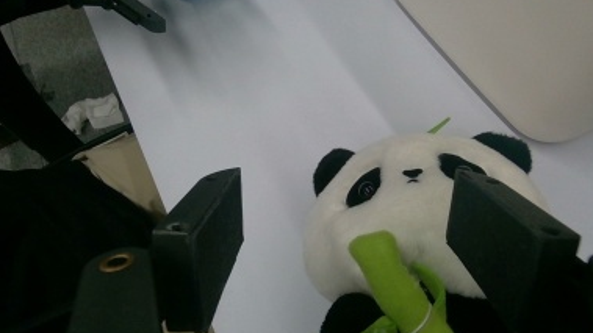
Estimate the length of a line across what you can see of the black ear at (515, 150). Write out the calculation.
True span ~ 3.1 cm
Opposite edges: (488, 133), (531, 161)
Span in pixels = sqrt((531 - 488)**2 + (161 - 133)**2) = 51 px
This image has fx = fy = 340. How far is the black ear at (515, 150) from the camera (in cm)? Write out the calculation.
Distance = focal length * true span / span in pixels = 340 * 3.1 / 51 = 20.7 cm
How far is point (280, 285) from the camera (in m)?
0.257
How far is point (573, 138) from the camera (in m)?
0.274
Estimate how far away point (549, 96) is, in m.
0.273
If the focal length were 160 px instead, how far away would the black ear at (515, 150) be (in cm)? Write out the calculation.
Distance = focal length * true span / span in pixels = 160 * 3.1 / 51 = 9.7 cm
